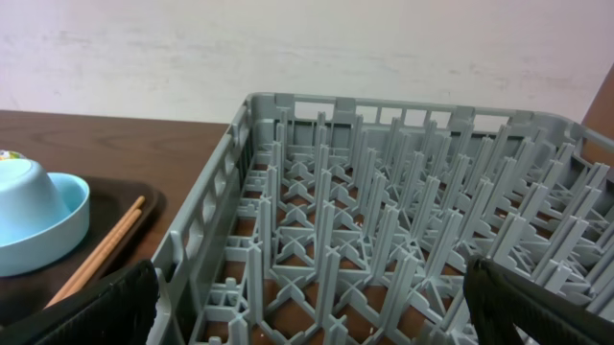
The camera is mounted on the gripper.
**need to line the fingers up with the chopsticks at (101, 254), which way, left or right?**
Left

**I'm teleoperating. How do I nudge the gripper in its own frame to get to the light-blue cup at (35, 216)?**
239 millimeters to the left / 78 millimeters down / 158 millimeters forward

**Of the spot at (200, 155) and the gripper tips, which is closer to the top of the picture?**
The spot at (200, 155)

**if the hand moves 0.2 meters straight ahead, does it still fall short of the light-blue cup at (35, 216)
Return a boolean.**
False

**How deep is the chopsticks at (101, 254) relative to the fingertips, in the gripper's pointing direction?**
Around 165 millimeters

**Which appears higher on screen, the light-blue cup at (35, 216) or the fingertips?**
The light-blue cup at (35, 216)

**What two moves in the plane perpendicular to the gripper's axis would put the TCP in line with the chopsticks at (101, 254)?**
198 millimeters to the left / 127 millimeters down

